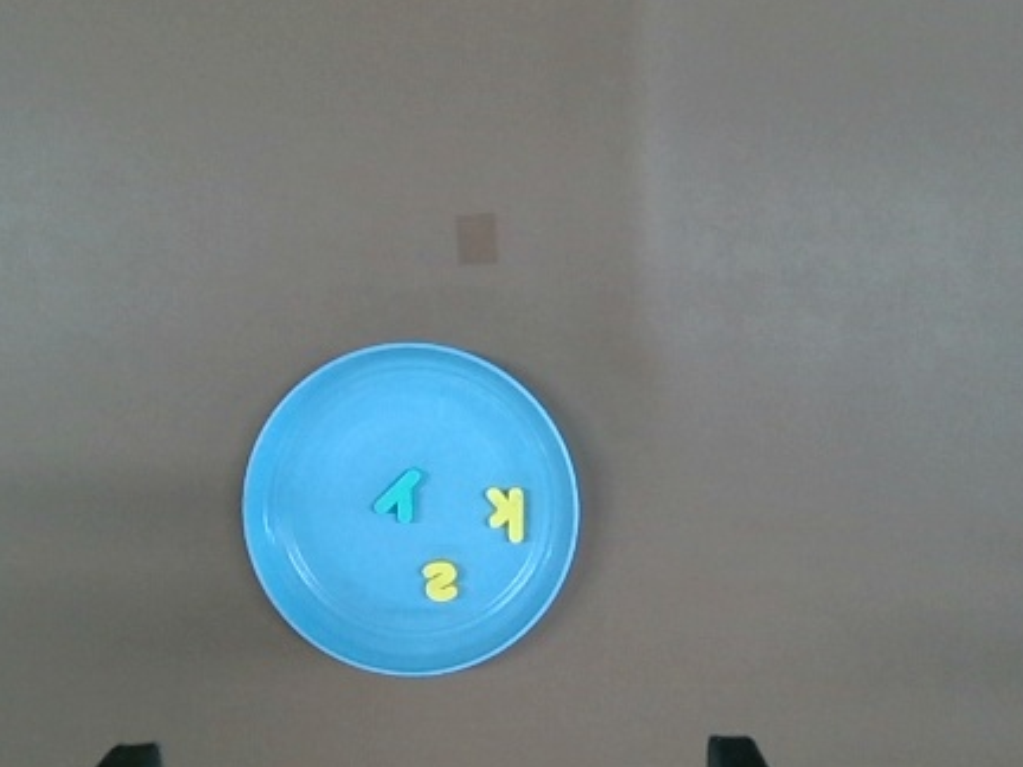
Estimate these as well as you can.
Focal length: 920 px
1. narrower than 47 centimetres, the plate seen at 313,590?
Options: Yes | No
Yes
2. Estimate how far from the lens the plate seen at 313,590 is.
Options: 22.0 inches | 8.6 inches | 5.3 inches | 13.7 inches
22.0 inches
